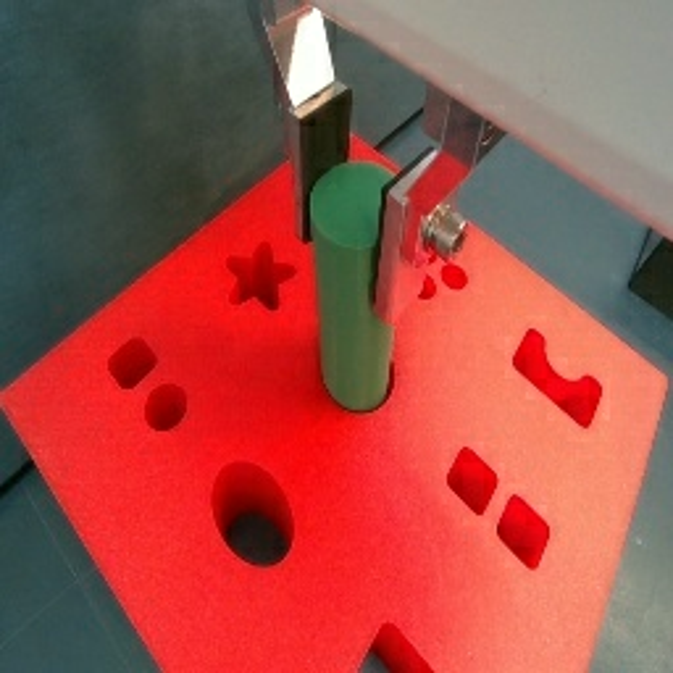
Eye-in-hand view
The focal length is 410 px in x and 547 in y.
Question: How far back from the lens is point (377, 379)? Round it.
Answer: I'd estimate 0.18 m.

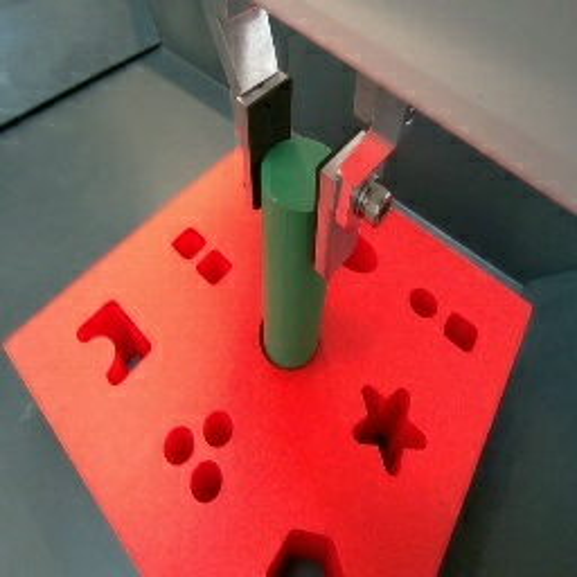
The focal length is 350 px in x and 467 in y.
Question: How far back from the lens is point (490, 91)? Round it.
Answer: I'd estimate 0.06 m.

